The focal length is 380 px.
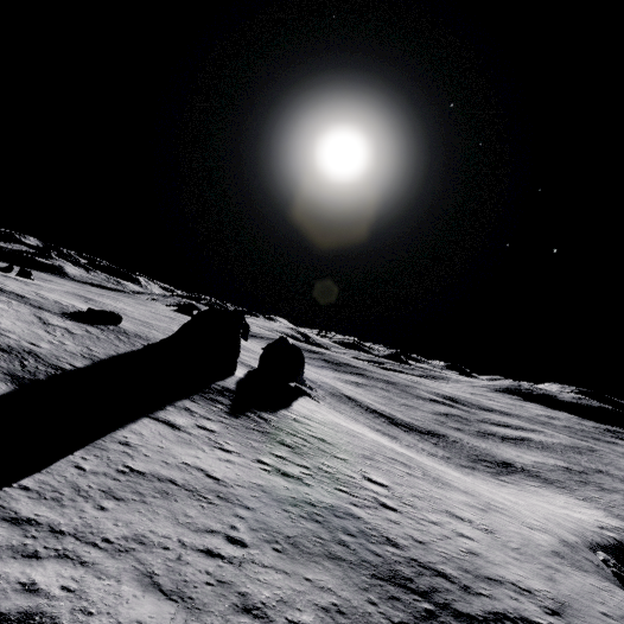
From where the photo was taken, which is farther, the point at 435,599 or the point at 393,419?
the point at 393,419

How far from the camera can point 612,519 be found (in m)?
50.2

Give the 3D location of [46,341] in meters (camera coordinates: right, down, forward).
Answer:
(-17.29, 2.08, 25.18)

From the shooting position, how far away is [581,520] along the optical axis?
42913 mm

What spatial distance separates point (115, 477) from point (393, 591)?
9.86m

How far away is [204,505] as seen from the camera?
42.0 ft

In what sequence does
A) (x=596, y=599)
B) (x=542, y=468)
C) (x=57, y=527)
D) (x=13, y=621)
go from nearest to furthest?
(x=13, y=621) < (x=57, y=527) < (x=596, y=599) < (x=542, y=468)

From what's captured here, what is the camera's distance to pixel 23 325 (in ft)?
86.6

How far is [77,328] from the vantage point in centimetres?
3169

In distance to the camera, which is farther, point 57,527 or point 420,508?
point 420,508

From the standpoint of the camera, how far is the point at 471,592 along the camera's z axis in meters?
12.5

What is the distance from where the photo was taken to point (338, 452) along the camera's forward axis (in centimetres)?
2390

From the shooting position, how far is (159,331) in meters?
46.2

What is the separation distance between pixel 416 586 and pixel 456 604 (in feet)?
4.21

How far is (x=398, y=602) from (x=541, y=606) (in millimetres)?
6477

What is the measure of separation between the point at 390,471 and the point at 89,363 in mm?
20411

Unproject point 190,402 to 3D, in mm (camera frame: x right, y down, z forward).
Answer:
(-7682, 5917, 24002)

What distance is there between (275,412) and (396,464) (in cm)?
978

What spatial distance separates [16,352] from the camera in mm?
21068

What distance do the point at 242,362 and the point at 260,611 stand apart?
43.1 meters

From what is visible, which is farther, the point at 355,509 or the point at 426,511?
the point at 426,511

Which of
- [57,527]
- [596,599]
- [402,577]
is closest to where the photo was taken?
[57,527]

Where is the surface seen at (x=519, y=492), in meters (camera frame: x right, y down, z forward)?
(29.07, 25.69, 51.27)
